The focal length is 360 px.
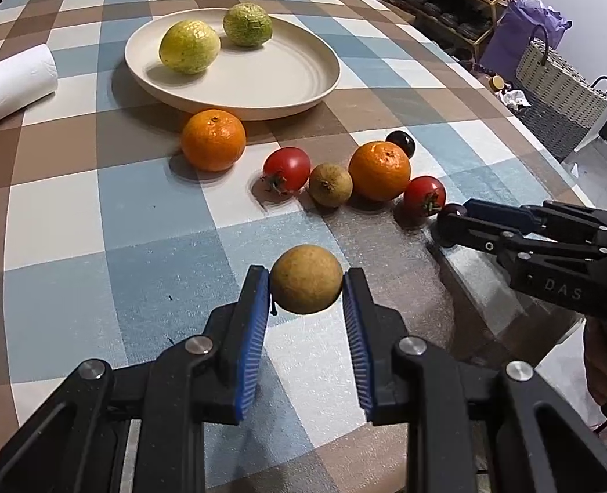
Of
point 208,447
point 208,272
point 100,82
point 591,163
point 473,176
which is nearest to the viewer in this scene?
point 208,447

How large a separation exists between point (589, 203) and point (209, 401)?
0.453 meters

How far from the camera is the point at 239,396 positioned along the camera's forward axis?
0.249 feet

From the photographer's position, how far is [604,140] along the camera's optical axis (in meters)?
1.490

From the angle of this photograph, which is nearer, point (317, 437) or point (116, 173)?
point (317, 437)

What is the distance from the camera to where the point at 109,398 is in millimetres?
69

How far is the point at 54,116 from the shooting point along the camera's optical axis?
21.9cm

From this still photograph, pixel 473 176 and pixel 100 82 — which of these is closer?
pixel 100 82

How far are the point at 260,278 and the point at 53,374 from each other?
0.119m

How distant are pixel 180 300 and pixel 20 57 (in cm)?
23.7

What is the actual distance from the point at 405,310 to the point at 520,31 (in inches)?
55.64

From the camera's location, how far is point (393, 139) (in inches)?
10.43

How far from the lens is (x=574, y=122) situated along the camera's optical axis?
0.878 meters

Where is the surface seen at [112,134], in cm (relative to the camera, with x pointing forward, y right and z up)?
(22.4, -14.0, 7.6)

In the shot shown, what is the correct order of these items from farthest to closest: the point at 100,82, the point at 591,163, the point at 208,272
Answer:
the point at 591,163 → the point at 100,82 → the point at 208,272

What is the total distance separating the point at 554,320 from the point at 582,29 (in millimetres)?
1605

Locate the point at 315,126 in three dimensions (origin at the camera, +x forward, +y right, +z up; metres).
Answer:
(0.280, 0.010, 0.098)

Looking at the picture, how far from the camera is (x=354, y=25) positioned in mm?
446

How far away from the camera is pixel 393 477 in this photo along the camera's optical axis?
0.146m

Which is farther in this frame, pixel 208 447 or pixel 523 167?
pixel 523 167

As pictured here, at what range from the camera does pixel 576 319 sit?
0.739ft

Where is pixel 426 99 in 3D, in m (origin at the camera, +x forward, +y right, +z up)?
(0.357, 0.138, 0.160)

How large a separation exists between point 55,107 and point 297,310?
10.14 inches
